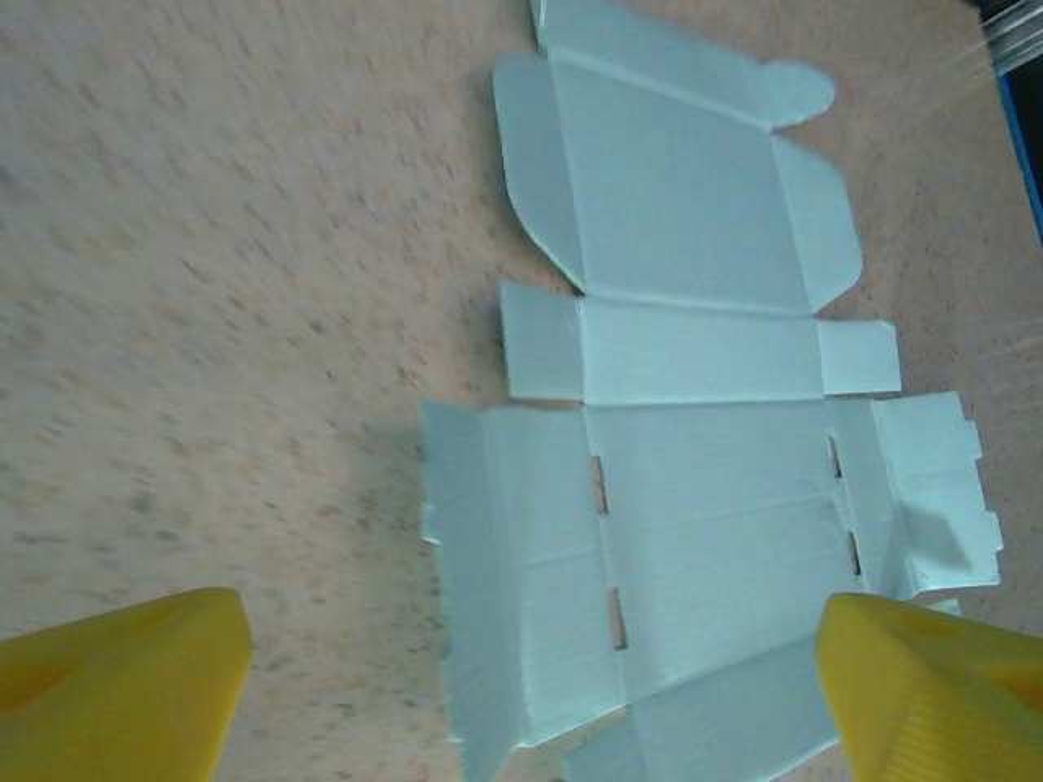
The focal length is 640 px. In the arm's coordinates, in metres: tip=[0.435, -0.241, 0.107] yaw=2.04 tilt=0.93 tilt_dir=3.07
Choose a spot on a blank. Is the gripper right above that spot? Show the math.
Blank: at (701, 489)
Going straight down, the gripper lands at: (335, 599)
Gap right in the picture ≈ 0.140 m
Gap up in the picture ≈ 0.040 m
Picture right, in the arm's axes = (cos(yaw), sin(yaw)) = (cos(2.04), sin(2.04)) = (-0.452, 0.892)
Picture up, in the arm's axes = (-sin(yaw), cos(yaw)) = (-0.892, -0.452)
Move = gap right × picture right + gap up × picture up = 0.140 × (-0.452, 0.892) + 0.040 × (-0.892, -0.452) = (-0.099, 0.107) m
Goal = tip + move = (0.435, -0.241) + (-0.099, 0.107) = (0.336, -0.134) m
Length of the move = √((-0.099)² + 0.107²) = 0.146 m
Lined up (within 0.02 m)? 0.146 ≥ 0.02, so no
